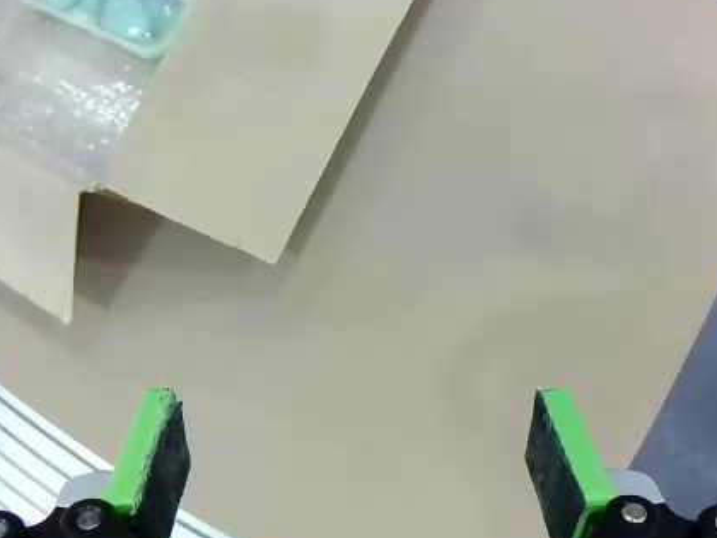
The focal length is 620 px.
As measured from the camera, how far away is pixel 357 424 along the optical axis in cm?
45.2

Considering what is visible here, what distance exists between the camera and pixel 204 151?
37.9 centimetres

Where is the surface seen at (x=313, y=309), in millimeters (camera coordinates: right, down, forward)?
(-33, 30, 451)

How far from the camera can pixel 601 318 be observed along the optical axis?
44.7cm

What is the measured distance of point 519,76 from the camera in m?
0.447

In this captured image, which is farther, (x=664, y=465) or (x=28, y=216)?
(x=664, y=465)

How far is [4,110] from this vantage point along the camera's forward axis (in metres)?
0.441

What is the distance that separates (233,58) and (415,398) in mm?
272

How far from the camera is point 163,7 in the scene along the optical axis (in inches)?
17.28

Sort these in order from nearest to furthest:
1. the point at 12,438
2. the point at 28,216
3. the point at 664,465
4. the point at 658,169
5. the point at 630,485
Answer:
1. the point at 630,485
2. the point at 28,216
3. the point at 658,169
4. the point at 12,438
5. the point at 664,465

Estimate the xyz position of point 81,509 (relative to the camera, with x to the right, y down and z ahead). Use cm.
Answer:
(-4.9, 4.2, 9.5)

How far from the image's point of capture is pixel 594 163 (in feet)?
1.463

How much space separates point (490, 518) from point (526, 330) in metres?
0.152

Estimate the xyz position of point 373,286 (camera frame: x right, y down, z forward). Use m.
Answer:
(0.010, 0.012, 0.450)

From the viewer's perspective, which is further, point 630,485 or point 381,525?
point 381,525

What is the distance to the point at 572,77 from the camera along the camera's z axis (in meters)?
0.446

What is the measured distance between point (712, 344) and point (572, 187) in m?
1.168

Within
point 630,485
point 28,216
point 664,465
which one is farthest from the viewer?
point 664,465

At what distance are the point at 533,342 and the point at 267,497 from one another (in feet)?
0.777

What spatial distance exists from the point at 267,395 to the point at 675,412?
1.250 metres

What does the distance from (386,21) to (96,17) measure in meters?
0.237

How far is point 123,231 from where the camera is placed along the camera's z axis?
0.454 m

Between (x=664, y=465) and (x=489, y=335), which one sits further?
(x=664, y=465)
